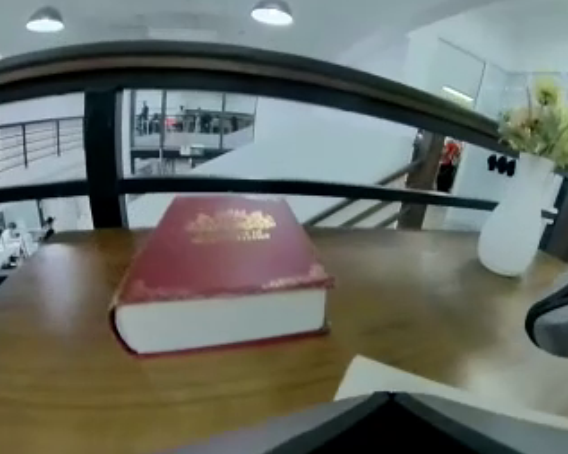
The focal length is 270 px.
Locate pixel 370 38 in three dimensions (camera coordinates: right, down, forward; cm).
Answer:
(93.5, -251.3, 315.1)

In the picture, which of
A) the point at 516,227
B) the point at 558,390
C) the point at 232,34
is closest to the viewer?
the point at 558,390

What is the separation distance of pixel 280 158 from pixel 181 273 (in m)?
1.965

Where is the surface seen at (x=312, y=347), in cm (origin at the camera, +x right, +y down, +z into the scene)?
(2.0, 10.0, 21.4)

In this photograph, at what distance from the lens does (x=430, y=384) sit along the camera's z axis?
163 mm

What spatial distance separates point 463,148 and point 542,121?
3812 mm

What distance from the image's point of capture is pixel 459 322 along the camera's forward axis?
23.4cm

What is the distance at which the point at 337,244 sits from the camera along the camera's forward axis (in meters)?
0.419

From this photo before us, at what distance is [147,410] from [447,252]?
471mm

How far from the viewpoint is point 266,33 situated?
4.373 metres

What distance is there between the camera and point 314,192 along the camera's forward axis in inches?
22.43

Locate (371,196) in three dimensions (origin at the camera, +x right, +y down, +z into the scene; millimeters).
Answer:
(192, -72, 588)

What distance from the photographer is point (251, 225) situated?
33.5 centimetres

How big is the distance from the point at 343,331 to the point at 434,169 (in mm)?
2317

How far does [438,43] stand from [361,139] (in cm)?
201.2

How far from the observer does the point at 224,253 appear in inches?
10.34

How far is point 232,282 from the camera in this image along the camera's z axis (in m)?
0.215

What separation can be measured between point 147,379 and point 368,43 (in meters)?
4.126

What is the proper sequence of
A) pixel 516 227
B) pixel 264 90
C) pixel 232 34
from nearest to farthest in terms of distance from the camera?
1. pixel 516 227
2. pixel 264 90
3. pixel 232 34

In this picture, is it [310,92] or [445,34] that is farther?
[445,34]

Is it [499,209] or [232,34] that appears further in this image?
[232,34]

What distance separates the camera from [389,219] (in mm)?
2189

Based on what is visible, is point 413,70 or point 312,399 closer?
point 312,399
